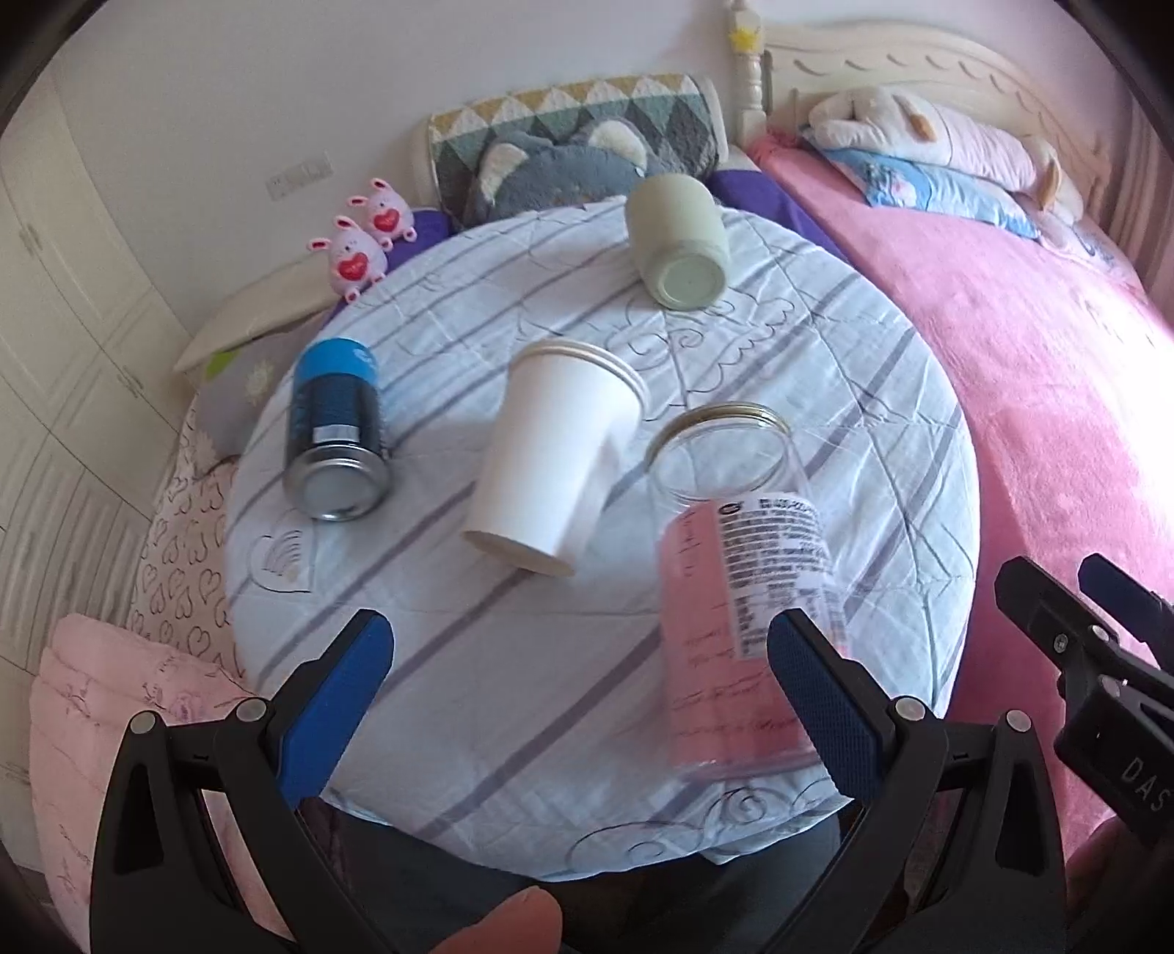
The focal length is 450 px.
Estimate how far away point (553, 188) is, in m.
0.77
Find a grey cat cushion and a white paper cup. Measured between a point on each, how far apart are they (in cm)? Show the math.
Grey cat cushion: at (527, 173), depth ≈ 76.2 cm
White paper cup: at (572, 409), depth ≈ 18.9 cm
Gap across the image ≈ 60.7 cm
Depth gap = 76.2 − 18.9 = 57.3 cm
Distance = √(gap across the image² + depth gap²) = √(60.7² + 57.3²) = 83.5 cm
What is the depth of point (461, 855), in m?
0.15
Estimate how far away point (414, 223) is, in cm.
82.5
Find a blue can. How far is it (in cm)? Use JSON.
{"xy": [336, 468], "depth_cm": 21.3}
